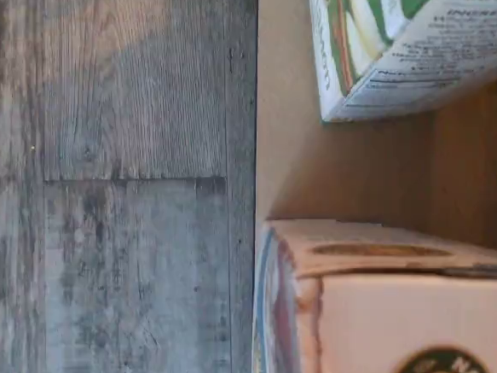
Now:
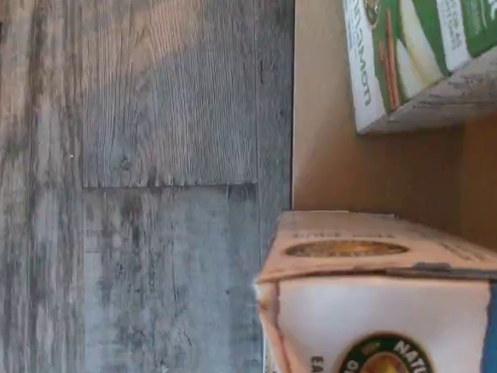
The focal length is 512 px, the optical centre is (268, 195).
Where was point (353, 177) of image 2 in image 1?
[319, 168]
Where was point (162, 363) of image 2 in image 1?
[126, 363]
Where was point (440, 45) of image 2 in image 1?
[379, 10]
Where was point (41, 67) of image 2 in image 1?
[2, 56]
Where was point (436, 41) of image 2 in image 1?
[376, 5]
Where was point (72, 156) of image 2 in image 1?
[34, 148]
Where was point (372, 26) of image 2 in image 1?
[327, 2]
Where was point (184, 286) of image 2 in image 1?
[150, 283]
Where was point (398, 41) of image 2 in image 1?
[347, 13]
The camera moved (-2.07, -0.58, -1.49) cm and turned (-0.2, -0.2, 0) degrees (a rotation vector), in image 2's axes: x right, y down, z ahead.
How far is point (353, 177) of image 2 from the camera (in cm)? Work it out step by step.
In image 1: (319, 168)
Lens distortion: small
Corrected for the turn = (319, 168) rotated by (0.2, 0.2, 0) degrees = (321, 166)
Parallax in x = 321 − 353 = -32 px
Pixels from centre = 321 − 268 = 53 px
Depth = (focal length × move right − pixels from centre × move ahead) / parallax = (512 × (-2.07) − 53 × (-1.49)) / (-32) = (-1059.84 − (-78.97)) / (-32) = -980.87 / (-32) = 30.7 cm
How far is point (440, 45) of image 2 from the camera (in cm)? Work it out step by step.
In image 1: (379, 10)
Lens distortion: small
Corrected for the turn = (379, 10) rotated by (0.2, 0.2, 0) degrees = (381, 8)
Parallax in x = 381 − 440 = -59 px
Pixels from centre = 381 − 268 = 113 px
Depth = (focal length × move right − pixels from centre × move ahead) / parallax = (512 × (-2.07) − 113 × (-1.49)) / (-59) = (-1059.84 − (-168.37)) / (-59) = -891.47 / (-59) = 15.1 cm
